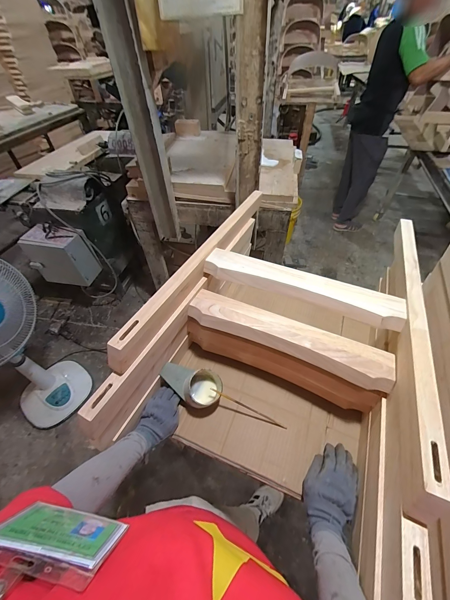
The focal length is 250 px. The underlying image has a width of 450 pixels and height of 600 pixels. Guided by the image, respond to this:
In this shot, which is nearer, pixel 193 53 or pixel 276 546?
pixel 276 546

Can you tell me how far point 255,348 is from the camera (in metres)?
0.609

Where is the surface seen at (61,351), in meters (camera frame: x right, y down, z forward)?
(-1.069, 0.340, 1.655)

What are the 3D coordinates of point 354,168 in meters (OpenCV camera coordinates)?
(1.145, -1.160, 2.236)

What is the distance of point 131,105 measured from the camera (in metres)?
0.932

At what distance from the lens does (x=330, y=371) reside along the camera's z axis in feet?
1.696

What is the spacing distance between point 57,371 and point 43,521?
1.515 metres

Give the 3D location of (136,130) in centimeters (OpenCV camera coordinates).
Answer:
(-34.9, -67.1, 100.1)

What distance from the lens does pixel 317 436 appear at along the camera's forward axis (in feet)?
1.823

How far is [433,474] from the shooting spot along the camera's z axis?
1.023 feet

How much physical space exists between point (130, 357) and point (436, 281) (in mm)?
804

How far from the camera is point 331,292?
56.1 centimetres

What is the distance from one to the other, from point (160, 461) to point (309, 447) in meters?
0.960

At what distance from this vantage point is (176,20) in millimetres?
726

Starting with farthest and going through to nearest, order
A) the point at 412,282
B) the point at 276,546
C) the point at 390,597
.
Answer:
the point at 276,546 > the point at 412,282 > the point at 390,597

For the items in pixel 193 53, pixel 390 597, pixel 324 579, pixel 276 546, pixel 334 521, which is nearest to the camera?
pixel 390 597

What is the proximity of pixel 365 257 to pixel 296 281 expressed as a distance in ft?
6.525

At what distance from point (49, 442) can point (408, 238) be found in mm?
1775

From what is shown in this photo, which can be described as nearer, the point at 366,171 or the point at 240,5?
the point at 240,5

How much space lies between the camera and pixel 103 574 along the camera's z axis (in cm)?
18.9

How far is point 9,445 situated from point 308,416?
5.032 feet

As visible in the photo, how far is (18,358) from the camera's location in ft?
3.924

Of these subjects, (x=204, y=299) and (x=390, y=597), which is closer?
(x=390, y=597)
